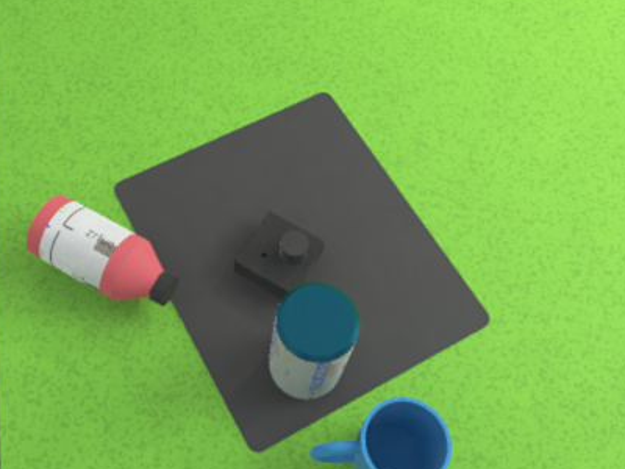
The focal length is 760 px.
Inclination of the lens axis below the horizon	63 degrees
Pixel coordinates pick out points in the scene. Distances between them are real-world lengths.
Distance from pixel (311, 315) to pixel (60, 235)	246 mm
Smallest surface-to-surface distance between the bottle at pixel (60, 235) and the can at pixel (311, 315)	103 mm
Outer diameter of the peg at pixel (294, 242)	26 mm
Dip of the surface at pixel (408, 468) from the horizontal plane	0 degrees
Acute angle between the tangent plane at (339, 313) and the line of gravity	90 degrees
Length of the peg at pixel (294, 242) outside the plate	21 mm
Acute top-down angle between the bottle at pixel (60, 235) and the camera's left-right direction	27 degrees
